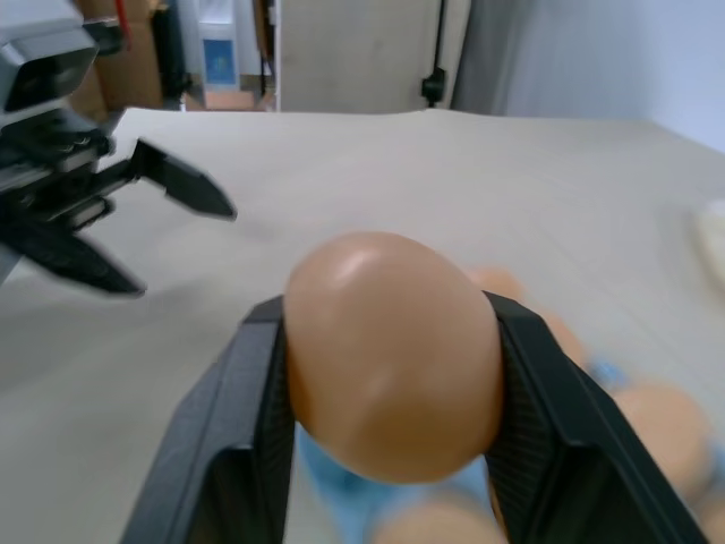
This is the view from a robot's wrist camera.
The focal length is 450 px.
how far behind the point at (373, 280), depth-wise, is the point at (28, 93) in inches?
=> 4 inches
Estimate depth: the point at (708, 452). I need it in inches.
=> 7 inches
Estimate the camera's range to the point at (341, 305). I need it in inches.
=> 3 inches
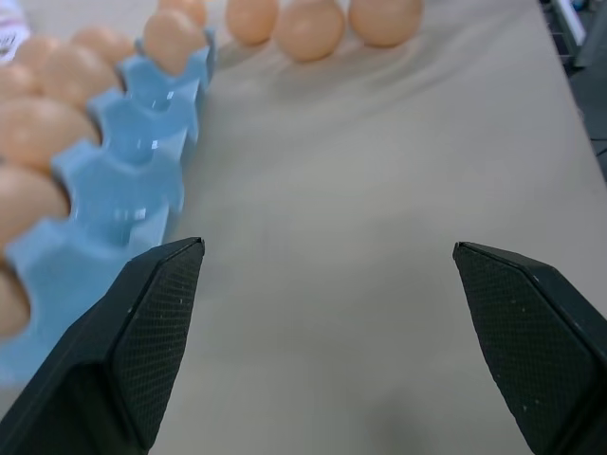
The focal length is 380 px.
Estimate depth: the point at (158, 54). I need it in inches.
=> 9 inches
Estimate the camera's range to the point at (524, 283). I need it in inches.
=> 3 inches
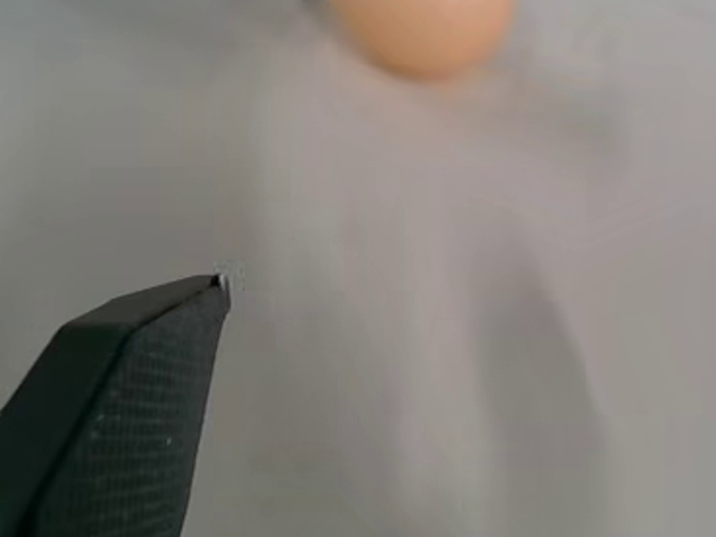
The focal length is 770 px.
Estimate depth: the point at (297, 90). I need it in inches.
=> 8 inches
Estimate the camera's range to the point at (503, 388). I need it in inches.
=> 6 inches
